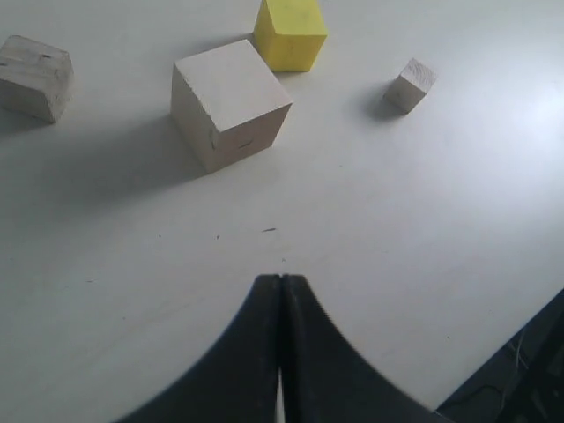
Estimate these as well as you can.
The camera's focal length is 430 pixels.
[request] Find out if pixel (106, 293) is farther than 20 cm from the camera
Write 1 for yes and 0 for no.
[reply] 1
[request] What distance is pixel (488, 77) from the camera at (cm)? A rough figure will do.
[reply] Looks like 60 cm.
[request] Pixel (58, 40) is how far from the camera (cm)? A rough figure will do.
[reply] Roughly 45 cm from the viewpoint.
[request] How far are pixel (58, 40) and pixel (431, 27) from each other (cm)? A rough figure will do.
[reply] 48 cm or so.
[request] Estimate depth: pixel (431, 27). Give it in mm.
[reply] About 618 mm.
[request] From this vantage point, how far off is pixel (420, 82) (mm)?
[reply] The depth is 504 mm.
